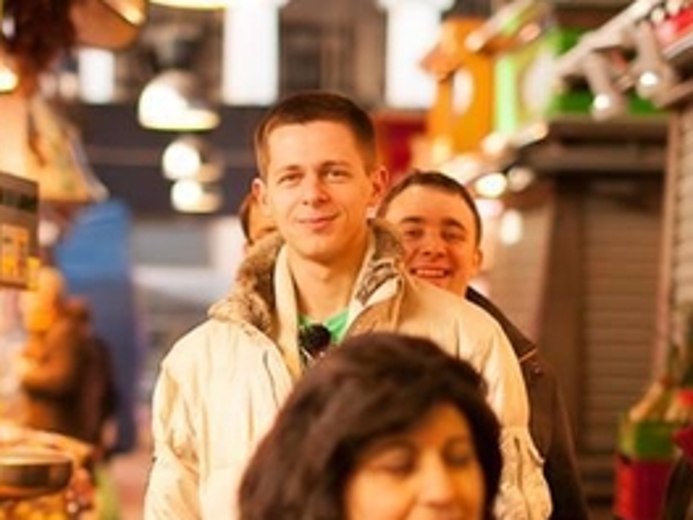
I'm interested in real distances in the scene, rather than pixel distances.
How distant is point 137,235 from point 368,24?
29.5 ft

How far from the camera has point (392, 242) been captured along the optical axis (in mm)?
3615

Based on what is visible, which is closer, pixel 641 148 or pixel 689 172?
pixel 689 172

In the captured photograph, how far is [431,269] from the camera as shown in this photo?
4649 mm

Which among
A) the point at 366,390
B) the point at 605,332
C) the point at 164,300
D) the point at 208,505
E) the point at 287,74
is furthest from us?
the point at 164,300

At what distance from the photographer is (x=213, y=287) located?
1265 inches

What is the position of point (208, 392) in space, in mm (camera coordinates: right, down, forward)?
(-230, 222, 3494)

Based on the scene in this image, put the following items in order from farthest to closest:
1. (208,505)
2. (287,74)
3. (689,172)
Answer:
(287,74)
(689,172)
(208,505)

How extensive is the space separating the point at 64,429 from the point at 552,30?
12.8 ft

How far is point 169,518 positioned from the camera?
3457 mm

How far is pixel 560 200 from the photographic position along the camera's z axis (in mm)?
10945

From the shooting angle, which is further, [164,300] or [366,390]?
[164,300]

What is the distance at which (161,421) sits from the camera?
352cm

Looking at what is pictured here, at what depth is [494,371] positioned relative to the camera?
3.53 metres

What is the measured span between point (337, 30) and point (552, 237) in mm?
15167

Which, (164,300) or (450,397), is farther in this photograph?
(164,300)

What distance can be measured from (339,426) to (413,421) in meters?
0.08

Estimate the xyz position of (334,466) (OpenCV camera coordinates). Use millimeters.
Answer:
(-13, 232, 2354)

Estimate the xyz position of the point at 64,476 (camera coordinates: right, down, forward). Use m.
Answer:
(-0.84, 0.65, 6.22)

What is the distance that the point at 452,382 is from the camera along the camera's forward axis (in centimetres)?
241

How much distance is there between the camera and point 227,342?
139 inches

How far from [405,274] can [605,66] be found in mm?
6780

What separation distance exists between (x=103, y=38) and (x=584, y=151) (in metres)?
2.67
